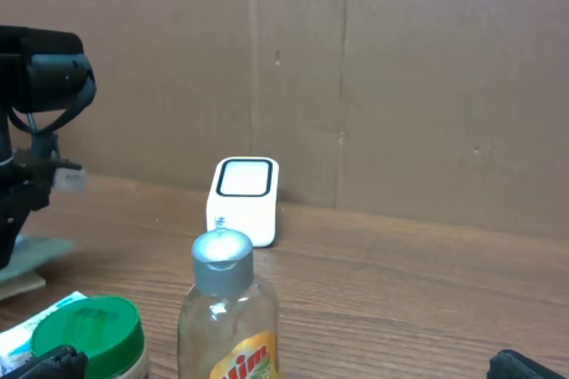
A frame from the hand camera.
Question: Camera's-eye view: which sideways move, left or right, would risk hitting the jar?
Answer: left

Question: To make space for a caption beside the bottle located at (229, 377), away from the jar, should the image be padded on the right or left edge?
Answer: right

